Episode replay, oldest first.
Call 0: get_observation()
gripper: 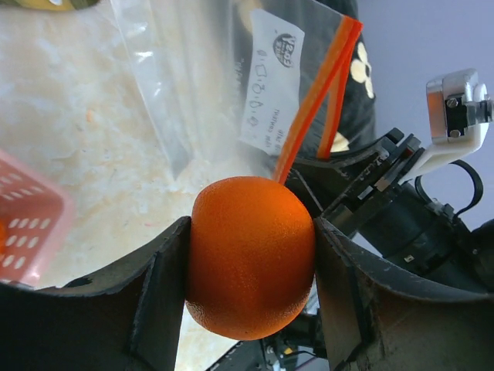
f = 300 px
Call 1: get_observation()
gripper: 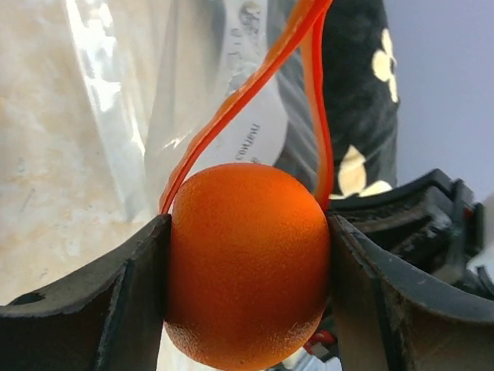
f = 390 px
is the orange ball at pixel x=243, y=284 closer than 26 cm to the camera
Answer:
Yes
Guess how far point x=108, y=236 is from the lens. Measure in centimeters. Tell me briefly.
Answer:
It's about 34.2 cm away.
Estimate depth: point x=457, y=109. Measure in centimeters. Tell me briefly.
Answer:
71.0 cm, roughly.
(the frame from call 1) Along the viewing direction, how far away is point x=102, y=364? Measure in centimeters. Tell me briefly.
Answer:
8.0 cm.
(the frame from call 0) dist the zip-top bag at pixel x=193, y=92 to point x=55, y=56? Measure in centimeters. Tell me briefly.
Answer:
They're about 20.0 cm apart.
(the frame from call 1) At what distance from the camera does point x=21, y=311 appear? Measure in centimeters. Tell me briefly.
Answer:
6.3 cm from the camera.
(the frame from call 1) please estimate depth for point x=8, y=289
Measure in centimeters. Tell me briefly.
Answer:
It's roughly 26.3 cm from the lens.
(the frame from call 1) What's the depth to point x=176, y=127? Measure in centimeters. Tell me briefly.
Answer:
Looks like 44.2 cm.
